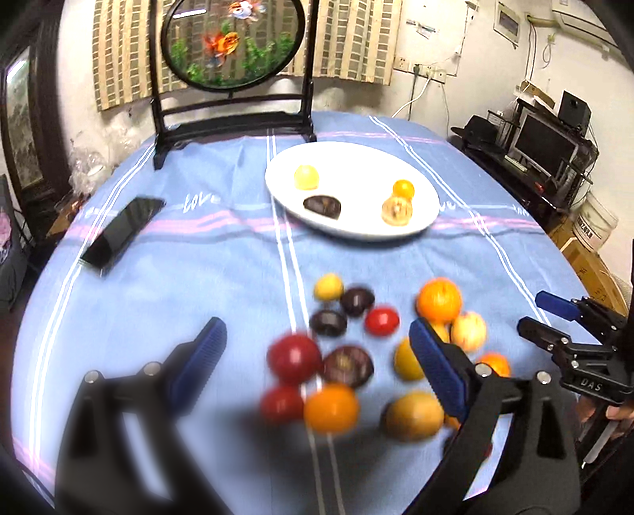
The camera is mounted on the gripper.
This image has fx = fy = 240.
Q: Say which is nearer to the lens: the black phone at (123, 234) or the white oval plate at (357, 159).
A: the black phone
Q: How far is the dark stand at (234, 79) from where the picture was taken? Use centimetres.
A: 39.7 cm
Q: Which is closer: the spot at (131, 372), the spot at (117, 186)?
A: the spot at (131, 372)
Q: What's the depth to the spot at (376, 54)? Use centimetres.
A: 79.5 cm
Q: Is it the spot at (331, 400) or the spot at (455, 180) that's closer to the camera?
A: the spot at (331, 400)
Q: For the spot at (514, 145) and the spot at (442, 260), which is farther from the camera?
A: the spot at (514, 145)
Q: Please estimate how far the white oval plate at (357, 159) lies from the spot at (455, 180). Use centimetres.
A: 21.0 cm
